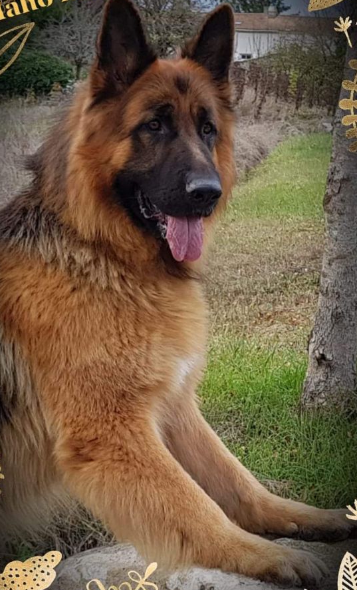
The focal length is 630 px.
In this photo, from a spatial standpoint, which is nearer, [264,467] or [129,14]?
[129,14]

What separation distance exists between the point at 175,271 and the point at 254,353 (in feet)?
1.52

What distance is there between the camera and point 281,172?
2.45 metres

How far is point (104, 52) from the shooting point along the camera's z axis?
6.87 ft

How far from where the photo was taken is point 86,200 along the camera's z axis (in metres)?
2.32

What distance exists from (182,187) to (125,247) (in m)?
0.38

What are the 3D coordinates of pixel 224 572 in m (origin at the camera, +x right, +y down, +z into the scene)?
(0.16, 0.95, 2.19)

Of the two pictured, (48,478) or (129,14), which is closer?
(129,14)

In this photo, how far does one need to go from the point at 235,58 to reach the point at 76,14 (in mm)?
587

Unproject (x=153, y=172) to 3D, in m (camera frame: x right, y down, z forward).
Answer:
(-0.09, -0.43, 2.21)

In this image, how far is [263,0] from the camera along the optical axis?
2.36 metres

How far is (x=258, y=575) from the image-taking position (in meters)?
2.18

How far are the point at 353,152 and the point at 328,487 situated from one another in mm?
1273

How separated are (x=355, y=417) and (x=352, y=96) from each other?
123 cm

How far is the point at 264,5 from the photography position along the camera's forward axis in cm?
237

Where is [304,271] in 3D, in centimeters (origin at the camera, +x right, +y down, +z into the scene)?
(50, -9, 253)

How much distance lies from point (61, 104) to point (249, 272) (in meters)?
0.97

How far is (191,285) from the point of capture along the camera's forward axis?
2.54 metres

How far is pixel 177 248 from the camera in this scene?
91.1 inches

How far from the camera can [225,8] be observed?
214cm
